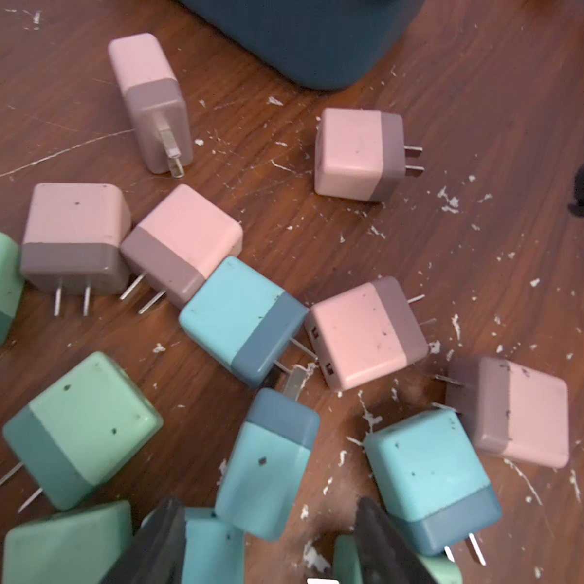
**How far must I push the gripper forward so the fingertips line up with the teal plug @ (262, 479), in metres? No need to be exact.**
0.02 m from the fingertips.

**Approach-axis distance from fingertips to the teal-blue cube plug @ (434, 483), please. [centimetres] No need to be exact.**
About 3 cm along the axis.

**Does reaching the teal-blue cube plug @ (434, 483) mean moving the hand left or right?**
My answer: right.

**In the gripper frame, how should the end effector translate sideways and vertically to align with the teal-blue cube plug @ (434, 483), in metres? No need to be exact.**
Move 0.07 m to the right and 0.03 m down.

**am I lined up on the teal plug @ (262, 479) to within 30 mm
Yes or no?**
yes

